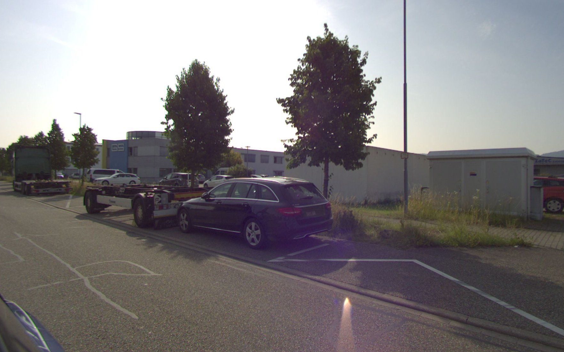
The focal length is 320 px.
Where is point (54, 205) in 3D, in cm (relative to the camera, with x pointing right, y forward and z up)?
(-1207, 1707, -152)

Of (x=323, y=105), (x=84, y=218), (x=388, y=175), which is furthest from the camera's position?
(x=388, y=175)

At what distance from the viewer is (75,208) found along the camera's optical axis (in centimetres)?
1569

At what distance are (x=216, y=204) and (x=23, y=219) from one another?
876cm

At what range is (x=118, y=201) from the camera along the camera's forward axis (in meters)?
10.9

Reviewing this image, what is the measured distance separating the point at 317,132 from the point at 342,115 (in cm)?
87

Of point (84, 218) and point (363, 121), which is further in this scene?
point (84, 218)

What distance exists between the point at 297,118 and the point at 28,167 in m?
29.0

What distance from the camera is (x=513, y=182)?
9.88m

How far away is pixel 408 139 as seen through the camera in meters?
10.7

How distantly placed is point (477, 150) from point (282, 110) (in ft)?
22.6

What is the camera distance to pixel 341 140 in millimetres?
8111

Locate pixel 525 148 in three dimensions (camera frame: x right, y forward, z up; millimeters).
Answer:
(7485, 9634, 840)

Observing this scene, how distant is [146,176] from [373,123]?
4757 centimetres

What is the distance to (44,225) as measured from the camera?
33.4 feet

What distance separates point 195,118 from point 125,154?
4568cm

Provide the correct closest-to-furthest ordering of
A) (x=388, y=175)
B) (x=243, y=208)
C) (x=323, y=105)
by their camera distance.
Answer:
(x=243, y=208), (x=323, y=105), (x=388, y=175)

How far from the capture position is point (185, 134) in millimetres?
12544

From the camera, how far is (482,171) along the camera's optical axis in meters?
10.5

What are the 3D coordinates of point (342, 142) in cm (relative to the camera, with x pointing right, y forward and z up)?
(164, 863, 89)

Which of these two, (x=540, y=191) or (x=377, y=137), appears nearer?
(x=377, y=137)

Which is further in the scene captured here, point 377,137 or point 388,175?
point 388,175

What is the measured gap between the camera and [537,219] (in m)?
9.87
